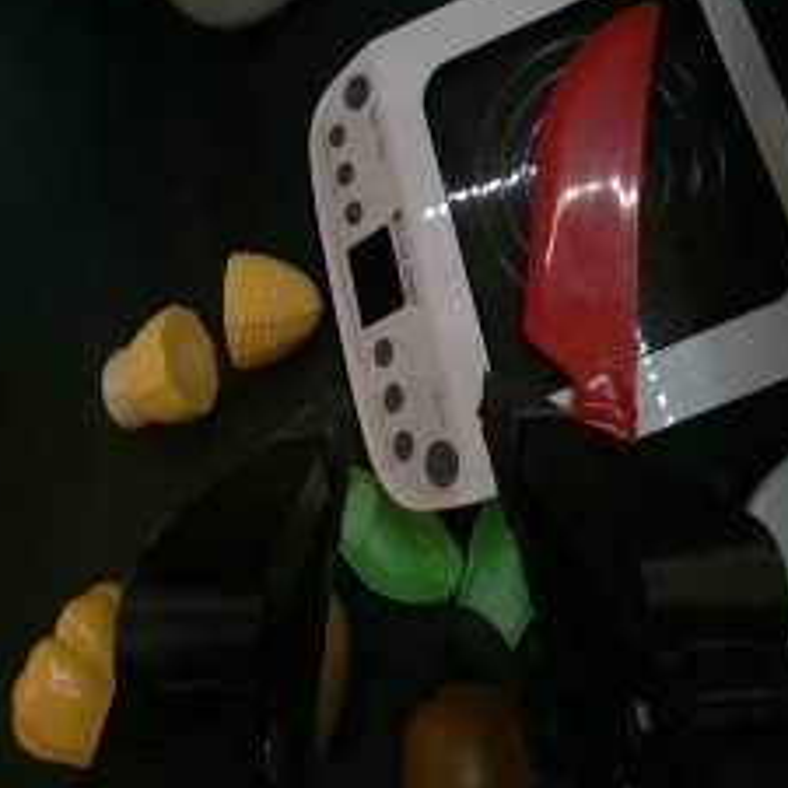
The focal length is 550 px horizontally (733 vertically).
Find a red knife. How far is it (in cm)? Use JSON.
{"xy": [600, 194], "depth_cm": 19.1}
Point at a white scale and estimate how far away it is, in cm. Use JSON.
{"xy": [523, 229], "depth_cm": 20.8}
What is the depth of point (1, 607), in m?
0.236
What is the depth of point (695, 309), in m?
0.187
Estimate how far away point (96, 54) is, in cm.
30.5
